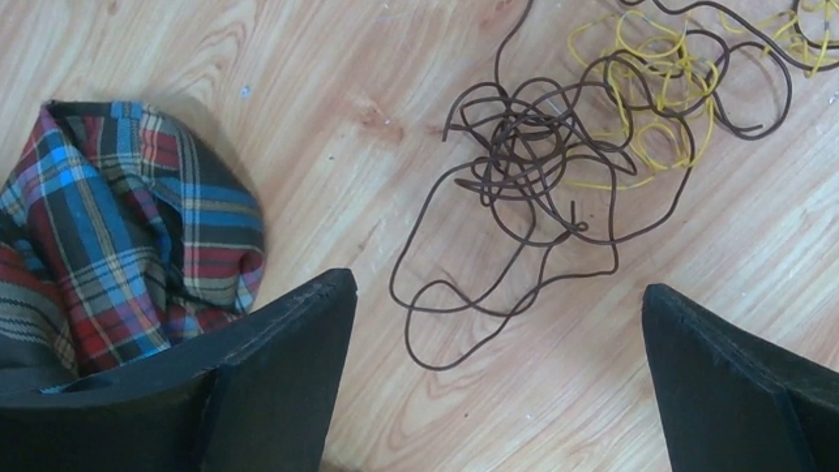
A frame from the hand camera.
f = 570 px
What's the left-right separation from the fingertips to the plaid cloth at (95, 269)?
Roughly 0.200 meters to the left.

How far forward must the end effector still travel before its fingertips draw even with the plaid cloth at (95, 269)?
Something like 0.073 meters.

